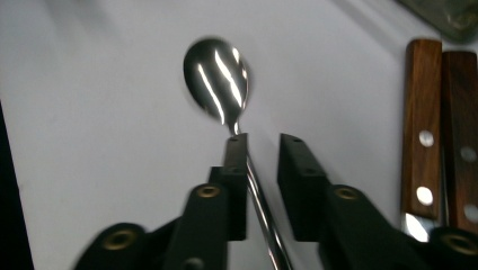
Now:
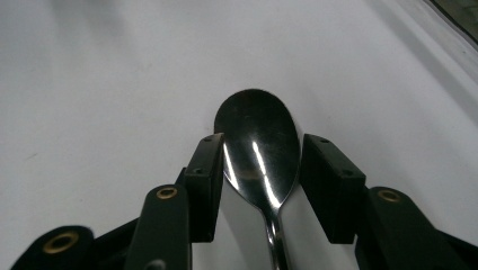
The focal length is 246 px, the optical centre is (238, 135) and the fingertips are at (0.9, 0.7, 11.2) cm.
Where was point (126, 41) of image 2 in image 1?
[110, 26]
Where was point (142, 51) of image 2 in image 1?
[124, 32]
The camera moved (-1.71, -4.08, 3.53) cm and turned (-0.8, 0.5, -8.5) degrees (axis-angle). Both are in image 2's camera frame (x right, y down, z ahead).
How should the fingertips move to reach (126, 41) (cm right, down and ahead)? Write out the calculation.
Same point in image 1: (110, 26)
Lens distortion: small
Without the rotation = (110, 26) rotated by (0.8, -0.5, 8.5) degrees = (124, 3)
Shift in y = 3 − 41 = -38 px
Pixels from centre = 3 − 135 = -132 px
Depth = (focal length × move down − pixels from centre × move ahead) / shift = (246 × (-4.08) − (-132) × 3.53) / (-38) = (-1003.68 − (-465.96)) / (-38) = -537.72 / (-38) = 14.2 cm
Right of the camera = (x − centre x) × depth / focal length = (126 − 238) × 14.2 / 246 = -6.5 cm
Down from the camera = (y − centre y) × depth / focal length = (41 − 135) × 14.2 / 246 = -5.4 cm
From the fingertips = (right, down, depth) − fingertips = (-6.5, -5.4, 14.2) − (0.9, 0.7, 11.2) = (-7.4, -6.1, 3.0) cm
Between the fingers? no
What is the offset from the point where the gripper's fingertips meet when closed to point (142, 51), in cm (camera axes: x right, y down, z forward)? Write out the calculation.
Same point in image 1: (124, 32)
Lens distortion: small
Without the rotation = (124, 32) rotated by (0.8, -0.5, 8.5) degrees = (138, 11)
Shift in y = 11 − 51 = -40 px
Pixels from centre = 11 − 135 = -124 px
Depth = (focal length × move down − pixels from centre × move ahead) / shift = (246 × (-4.08) − (-124) × 3.53) / (-40) = (-1003.68 − (-437.72)) / (-40) = -565.96 / (-40) = 14.1 cm
Right of the camera = (x − centre x) × depth / focal length = (142 − 238) × 14.1 / 246 = -5.5 cm
Down from the camera = (y − centre y) × depth / focal length = (51 − 135) × 14.1 / 246 = -4.8 cm
From the fingertips = (right, down, depth) − fingertips = (-5.5, -4.8, 14.1) − (0.9, 0.7, 11.2) = (-6.4, -5.5, 2.9) cm
Between the fingers? no
